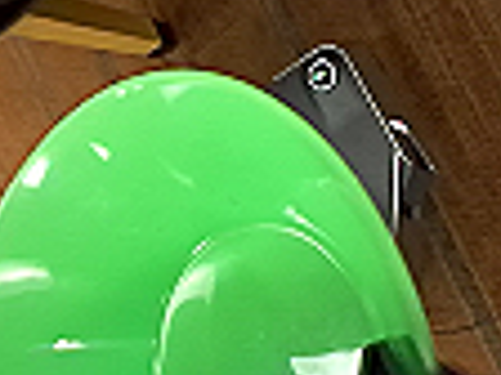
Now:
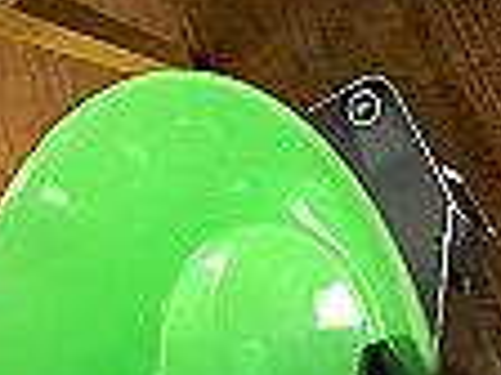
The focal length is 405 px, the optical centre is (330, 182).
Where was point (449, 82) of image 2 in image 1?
[396, 37]
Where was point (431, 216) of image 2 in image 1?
[381, 163]
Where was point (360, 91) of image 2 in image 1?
[317, 60]
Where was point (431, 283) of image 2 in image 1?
[385, 214]
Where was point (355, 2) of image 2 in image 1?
out of view
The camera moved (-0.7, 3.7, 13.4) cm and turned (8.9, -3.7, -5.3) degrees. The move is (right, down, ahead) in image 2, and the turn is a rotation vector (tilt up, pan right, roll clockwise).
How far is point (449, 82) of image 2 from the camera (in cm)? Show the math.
Match in image 1: (396, 37)
Lens distortion: small
Without the rotation = (396, 37) rotated by (-8.9, 3.7, 5.3) degrees = (430, 111)
Shift in y = 111 - 82 = 29 px
Pixels from centre = 111 - 182 = -71 px
Depth = (focal length · move down - pixels from centre · move ahead) / shift = (405 · 3.7 - (-71) · 13.4) / 29 = (1498.5 - (-951.4)) / 29 = 2449.9 / 29 = 84.5 cm
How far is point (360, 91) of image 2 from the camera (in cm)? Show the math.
Match in image 1: (317, 60)
Lens distortion: small
Without the rotation = (317, 60) rotated by (-8.9, 3.7, 5.3) degrees = (351, 126)
Shift in y = 126 - 91 = 35 px
Pixels from centre = 126 - 182 = -56 px
Depth = (focal length · move down - pixels from centre · move ahead) / shift = (405 · 3.7 - (-56) · 13.4) / 35 = (1498.5 - (-750.4)) / 35 = 2248.9 / 35 = 64.3 cm
